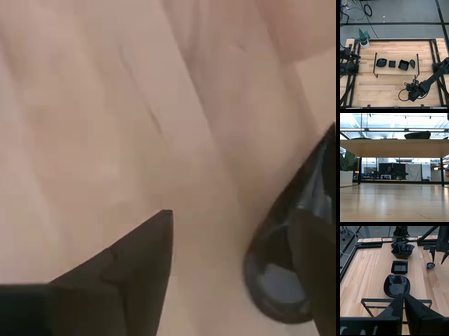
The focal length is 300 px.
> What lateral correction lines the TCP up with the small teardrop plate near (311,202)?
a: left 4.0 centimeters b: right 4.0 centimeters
b
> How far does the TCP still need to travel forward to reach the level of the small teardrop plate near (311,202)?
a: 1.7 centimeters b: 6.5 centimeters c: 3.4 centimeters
c
